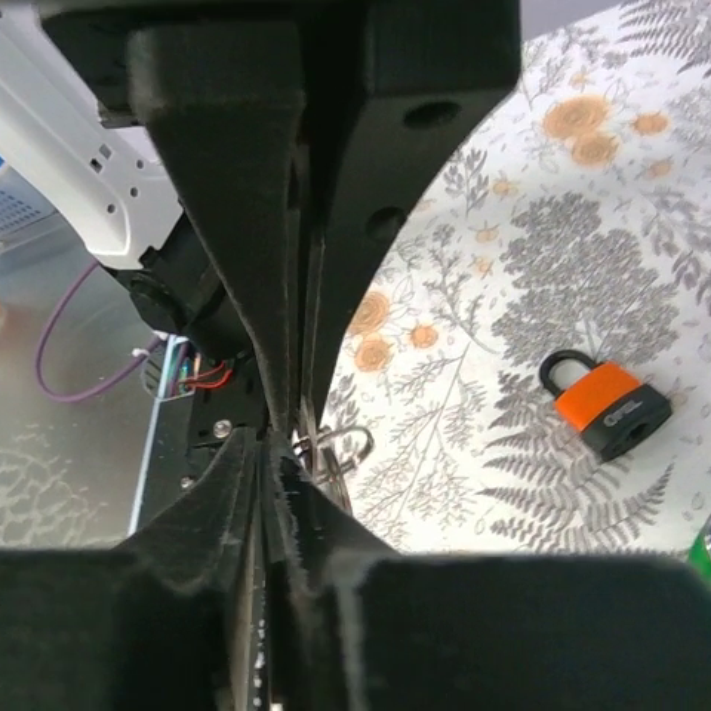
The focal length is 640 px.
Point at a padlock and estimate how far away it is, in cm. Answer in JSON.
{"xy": [611, 406], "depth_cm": 34.2}
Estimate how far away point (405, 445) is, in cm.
42.0
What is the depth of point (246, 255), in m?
0.122
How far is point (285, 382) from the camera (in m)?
0.156
